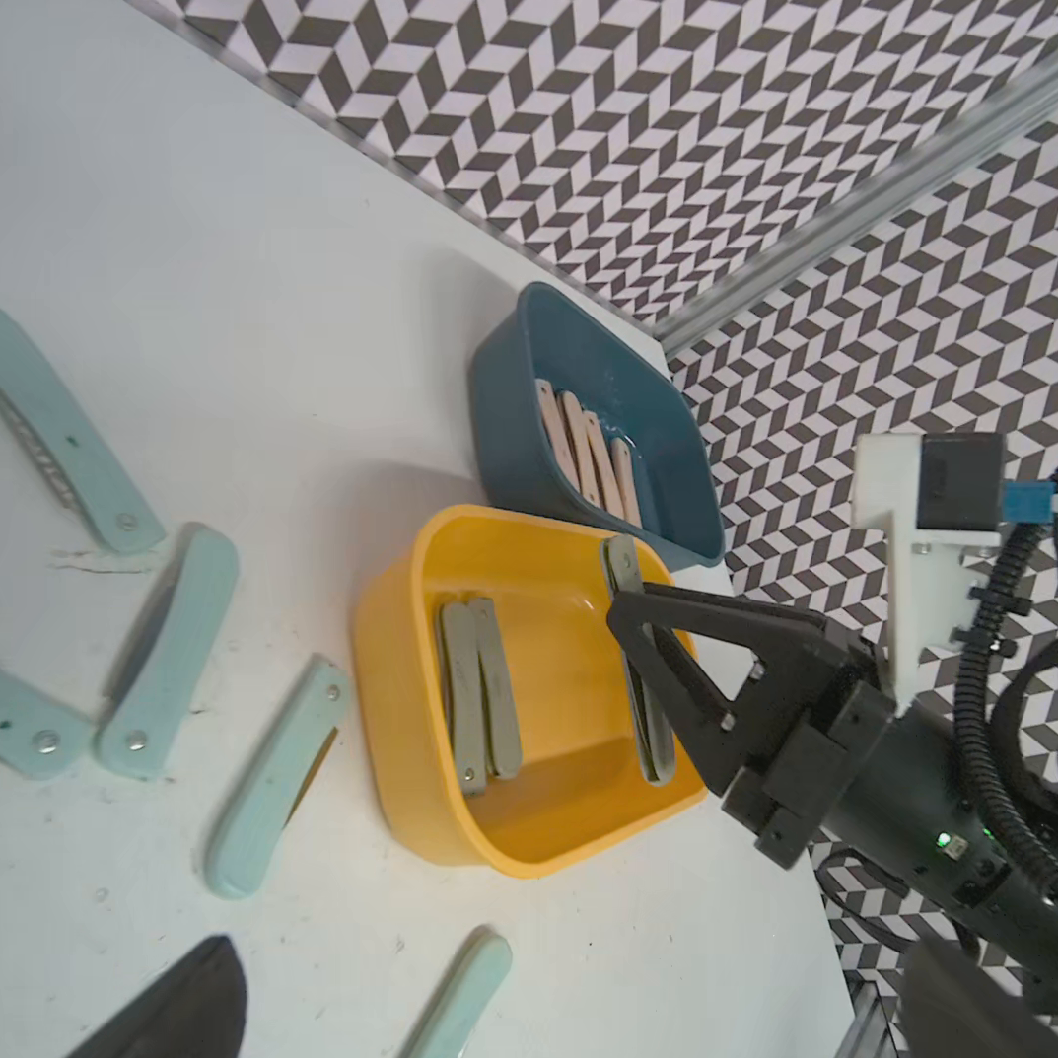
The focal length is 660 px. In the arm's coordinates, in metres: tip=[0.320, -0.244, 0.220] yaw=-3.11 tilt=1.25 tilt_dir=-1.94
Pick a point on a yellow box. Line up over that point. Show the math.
Yellow box: at (581, 801)
Going straight down, the gripper lands at: (46, 1009)
Gap right in the picture ≈ 0.246 m
Gap up in the picture ≈ 0.111 m
Picture right, in the arm's axes = (cos(yaw), sin(yaw)) = (cos(-3.11), sin(-3.11)) = (-1.000, -0.032)
Picture up, in the arm's axes = (-sin(yaw), cos(yaw)) = (0.032, -1.000)
Move = gap right × picture right + gap up × picture up = 0.246 × (-1.000, -0.032) + 0.111 × (0.032, -1.000) = (-0.242, -0.119) m
Target = tip + move = (0.320, -0.244) + (-0.242, -0.119) = (0.078, -0.363) m
Length of the move = √((-0.242)² + (-0.119)²) = 0.270 m
Lined up to begin with (within 0.02 m)? 0.270 ≥ 0.02, so no
